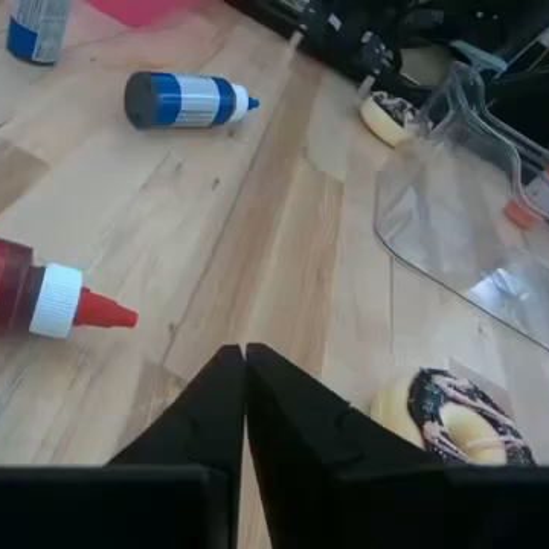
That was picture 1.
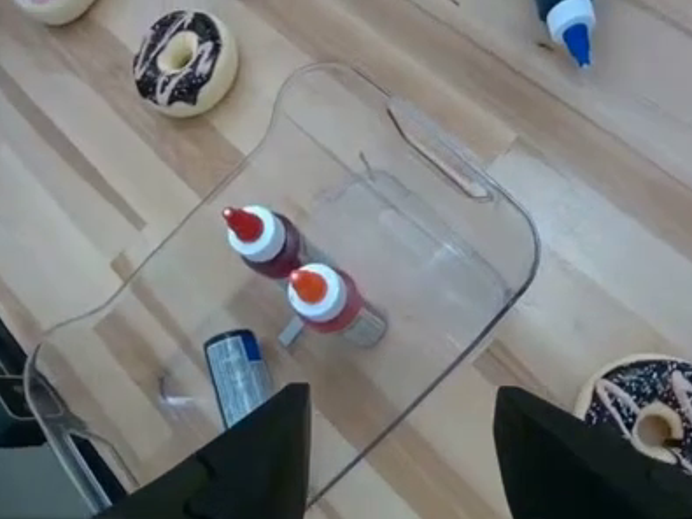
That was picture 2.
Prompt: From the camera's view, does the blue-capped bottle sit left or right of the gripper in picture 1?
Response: Left

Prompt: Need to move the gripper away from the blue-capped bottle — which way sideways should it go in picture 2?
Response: Left

